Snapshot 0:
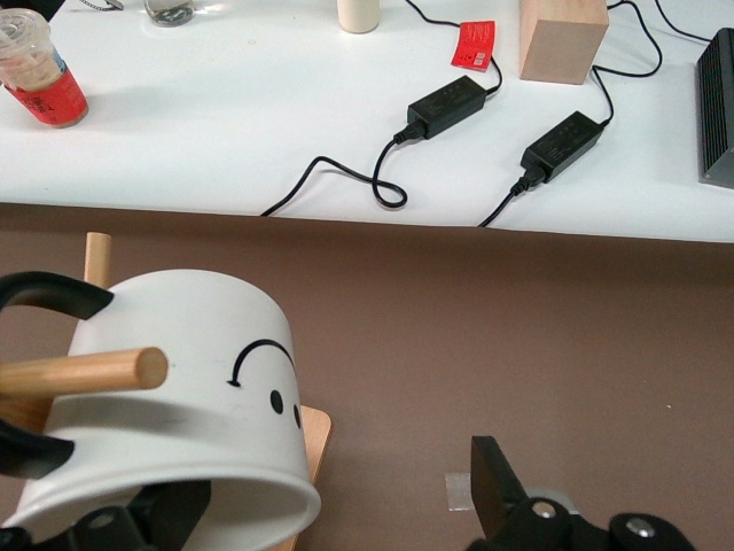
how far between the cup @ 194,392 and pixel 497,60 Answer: Roughly 70.7cm
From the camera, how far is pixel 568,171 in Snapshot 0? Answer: Roughly 57.2cm
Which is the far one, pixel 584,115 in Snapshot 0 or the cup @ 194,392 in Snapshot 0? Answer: Pixel 584,115 in Snapshot 0
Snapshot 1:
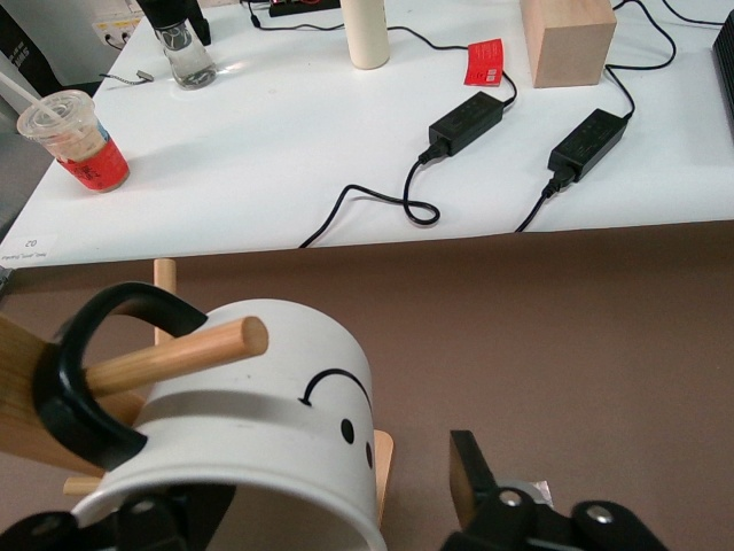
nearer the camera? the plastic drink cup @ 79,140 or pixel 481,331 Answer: Pixel 481,331
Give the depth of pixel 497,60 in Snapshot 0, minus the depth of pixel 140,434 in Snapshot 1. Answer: 55.7cm
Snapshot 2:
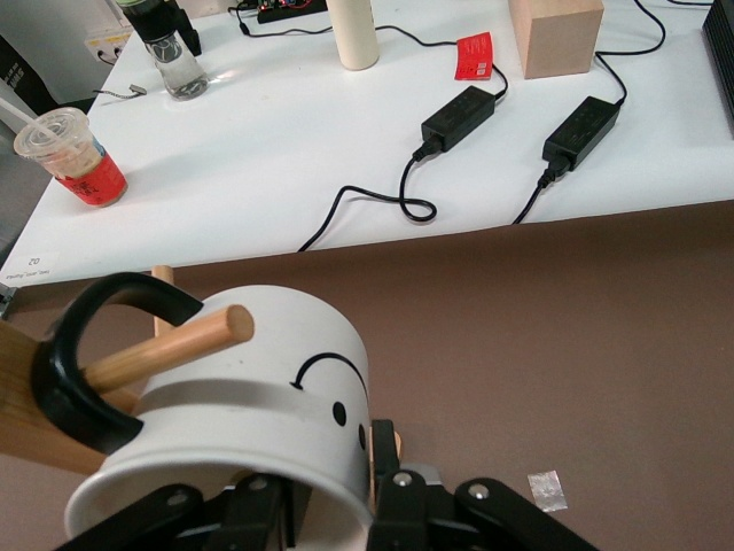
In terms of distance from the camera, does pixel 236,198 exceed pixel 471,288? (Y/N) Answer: Y
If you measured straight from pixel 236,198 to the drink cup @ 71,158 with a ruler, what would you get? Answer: Roughly 22.7cm
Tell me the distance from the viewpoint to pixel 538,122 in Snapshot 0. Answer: Roughly 61.5cm
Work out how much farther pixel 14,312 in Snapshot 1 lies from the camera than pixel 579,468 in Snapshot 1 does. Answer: Roughly 18.3cm
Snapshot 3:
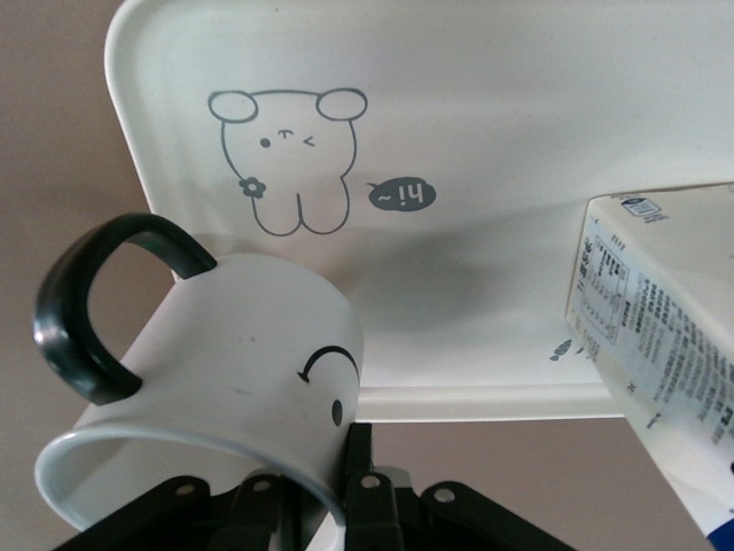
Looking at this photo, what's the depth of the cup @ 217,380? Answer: Roughly 11.9cm
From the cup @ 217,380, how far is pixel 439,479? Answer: Roughly 25.1cm
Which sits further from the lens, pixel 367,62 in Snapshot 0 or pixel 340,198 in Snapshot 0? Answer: Pixel 367,62 in Snapshot 0
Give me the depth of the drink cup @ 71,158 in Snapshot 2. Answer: Roughly 60.4cm
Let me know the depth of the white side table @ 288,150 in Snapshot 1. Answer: Roughly 66.1cm
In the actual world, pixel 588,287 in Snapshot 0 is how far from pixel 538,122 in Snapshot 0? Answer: Roughly 26.4cm
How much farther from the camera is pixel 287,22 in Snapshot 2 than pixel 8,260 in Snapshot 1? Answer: 27.8cm
